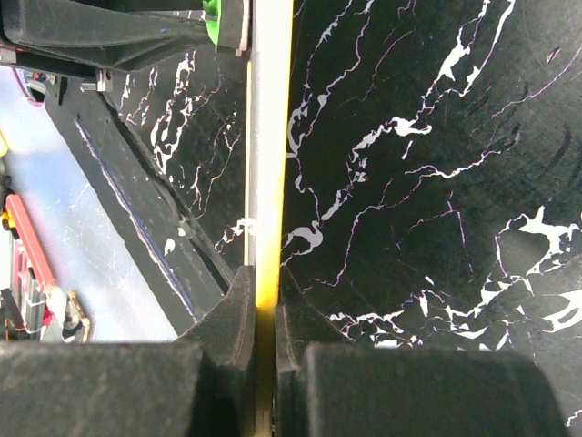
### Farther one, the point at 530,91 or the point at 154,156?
point at 154,156

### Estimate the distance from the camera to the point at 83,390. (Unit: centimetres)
3.1

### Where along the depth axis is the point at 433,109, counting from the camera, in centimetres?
20.4

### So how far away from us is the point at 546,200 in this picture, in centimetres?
18.0

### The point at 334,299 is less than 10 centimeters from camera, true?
No

